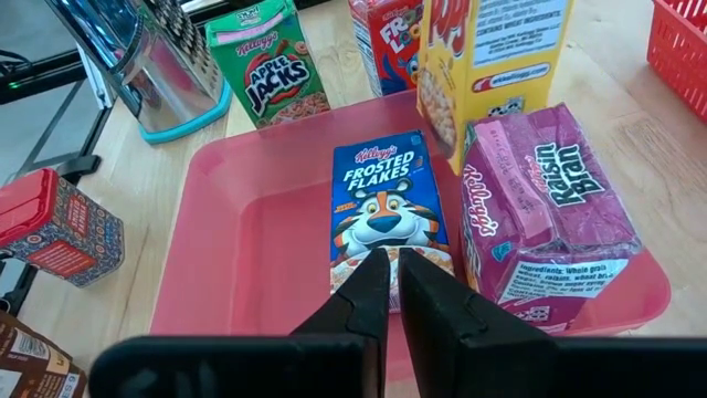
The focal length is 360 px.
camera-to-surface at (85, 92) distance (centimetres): 57.2
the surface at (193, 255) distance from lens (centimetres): 24.3
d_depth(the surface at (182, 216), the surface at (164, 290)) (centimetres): 3.7
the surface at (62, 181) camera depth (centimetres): 29.6
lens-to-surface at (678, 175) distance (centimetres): 24.6
